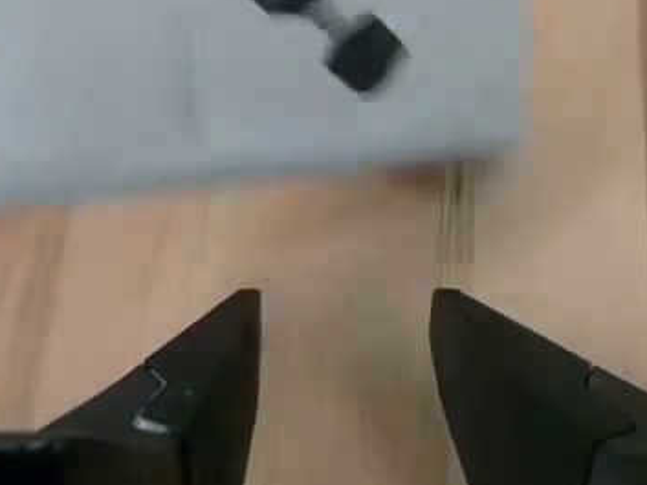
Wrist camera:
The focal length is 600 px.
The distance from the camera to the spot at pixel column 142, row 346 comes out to 12.7 centimeters.
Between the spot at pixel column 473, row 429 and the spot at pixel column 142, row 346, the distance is 7.2 centimeters.
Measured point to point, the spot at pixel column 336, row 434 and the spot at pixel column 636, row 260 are 7.6 centimeters apart.
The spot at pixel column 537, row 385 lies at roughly 7.2 centimeters from the camera.
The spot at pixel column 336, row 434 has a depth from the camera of 12.2 centimeters.
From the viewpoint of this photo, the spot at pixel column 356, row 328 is 12.8 centimeters away.
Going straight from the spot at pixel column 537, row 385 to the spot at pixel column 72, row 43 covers 8.1 centimeters.
